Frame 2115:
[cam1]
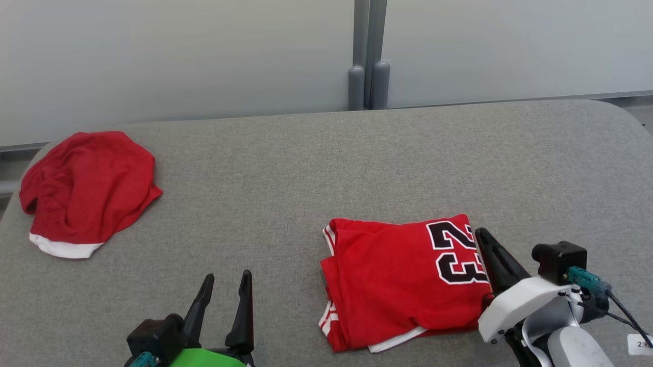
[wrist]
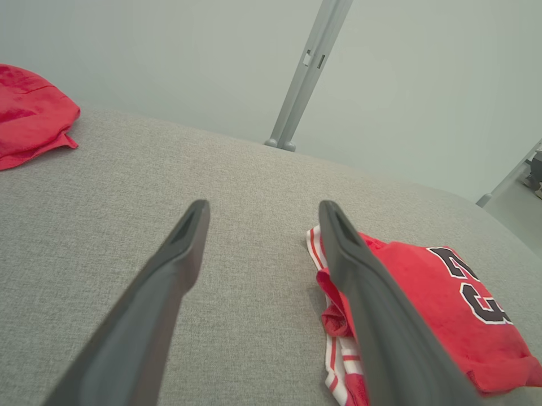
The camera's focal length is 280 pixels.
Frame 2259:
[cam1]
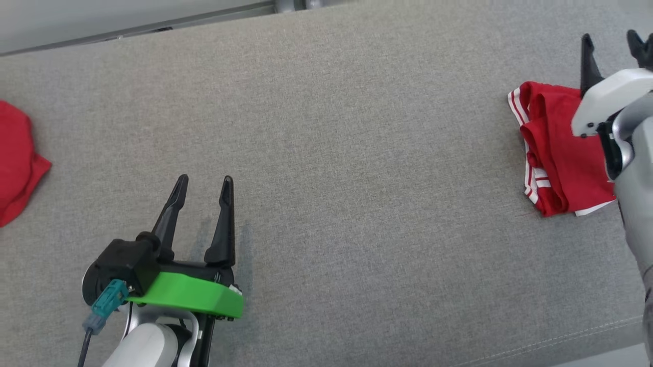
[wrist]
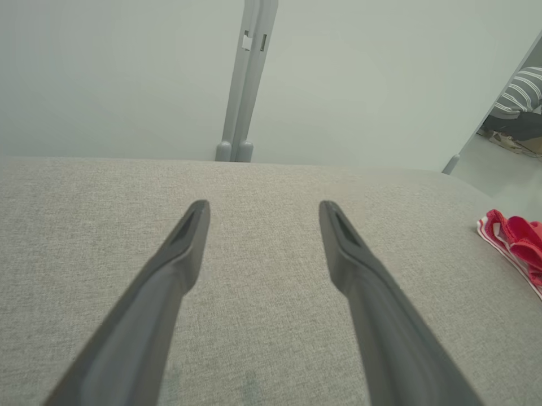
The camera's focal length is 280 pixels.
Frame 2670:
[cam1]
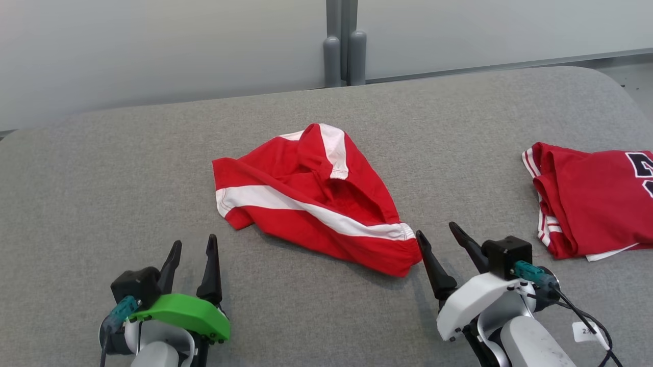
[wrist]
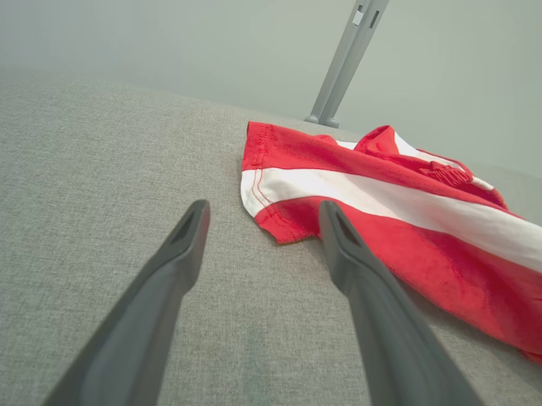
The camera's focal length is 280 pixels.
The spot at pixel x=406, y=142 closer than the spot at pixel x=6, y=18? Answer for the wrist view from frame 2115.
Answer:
No.
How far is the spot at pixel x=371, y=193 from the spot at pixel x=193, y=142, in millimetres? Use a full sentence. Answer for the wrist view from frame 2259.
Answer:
The Euclidean distance from the spot at pixel x=371, y=193 to the spot at pixel x=193, y=142 measures 404 mm.
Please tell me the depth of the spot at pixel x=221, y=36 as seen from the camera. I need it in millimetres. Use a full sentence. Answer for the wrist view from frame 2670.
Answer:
The depth of the spot at pixel x=221, y=36 is 507 mm.
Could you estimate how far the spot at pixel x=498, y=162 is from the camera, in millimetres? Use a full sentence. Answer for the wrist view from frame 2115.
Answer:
The camera sees the spot at pixel x=498, y=162 at a depth of 1024 mm.
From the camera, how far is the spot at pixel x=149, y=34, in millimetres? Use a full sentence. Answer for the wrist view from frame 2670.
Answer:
The camera's distance to the spot at pixel x=149, y=34 comes out to 483 mm.
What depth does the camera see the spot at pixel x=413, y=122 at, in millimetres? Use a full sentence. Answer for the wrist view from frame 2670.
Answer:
Seen from the camera, the spot at pixel x=413, y=122 lies at a depth of 727 mm.
